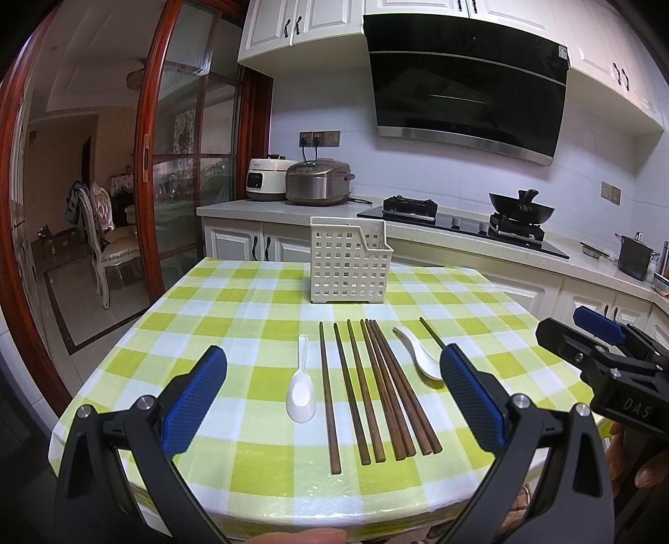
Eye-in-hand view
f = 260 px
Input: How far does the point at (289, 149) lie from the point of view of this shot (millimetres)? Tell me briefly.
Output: Approximately 1431 millimeters.
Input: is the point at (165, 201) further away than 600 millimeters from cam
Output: yes
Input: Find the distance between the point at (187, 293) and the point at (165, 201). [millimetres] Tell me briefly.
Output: Around 872 millimeters.
